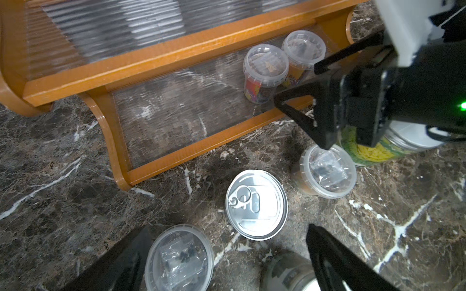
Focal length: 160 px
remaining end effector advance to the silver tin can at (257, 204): 81 millimetres
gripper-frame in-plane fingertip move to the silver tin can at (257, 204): 34 millimetres to the right, then 65 millimetres down
